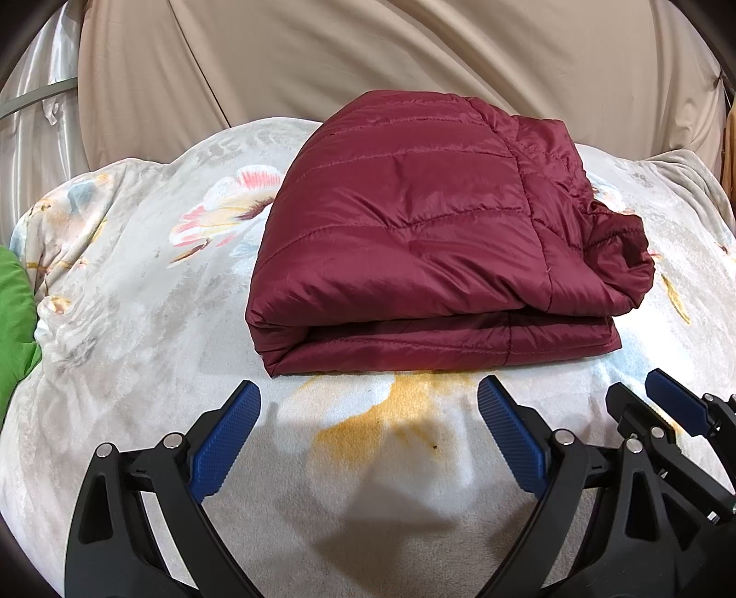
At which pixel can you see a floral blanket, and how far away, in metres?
(138, 285), 0.211 metres

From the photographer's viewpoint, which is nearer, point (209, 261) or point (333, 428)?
point (333, 428)

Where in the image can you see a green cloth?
(14, 322)

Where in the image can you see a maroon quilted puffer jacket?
[423,249]

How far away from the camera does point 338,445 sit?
112mm

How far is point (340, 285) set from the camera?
10.0 centimetres

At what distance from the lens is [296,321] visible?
109 mm

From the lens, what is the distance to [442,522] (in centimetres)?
8.3

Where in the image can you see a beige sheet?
[414,60]

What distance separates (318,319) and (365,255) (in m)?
0.030

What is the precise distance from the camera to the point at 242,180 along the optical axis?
0.336 metres

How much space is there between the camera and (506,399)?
8.8 centimetres

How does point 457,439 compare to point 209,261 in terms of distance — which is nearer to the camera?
point 457,439

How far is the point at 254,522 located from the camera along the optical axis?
0.084 m

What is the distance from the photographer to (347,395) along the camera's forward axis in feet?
0.427

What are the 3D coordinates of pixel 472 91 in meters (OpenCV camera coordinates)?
(0.180, -0.363, 0.360)

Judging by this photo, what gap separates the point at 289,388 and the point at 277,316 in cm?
4.7

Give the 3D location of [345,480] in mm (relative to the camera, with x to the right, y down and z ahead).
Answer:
(-9, 73, 100)

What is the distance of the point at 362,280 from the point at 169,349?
14.9 cm

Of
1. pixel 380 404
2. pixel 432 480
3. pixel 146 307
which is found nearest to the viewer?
pixel 432 480

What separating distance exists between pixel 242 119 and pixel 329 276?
51.9 centimetres
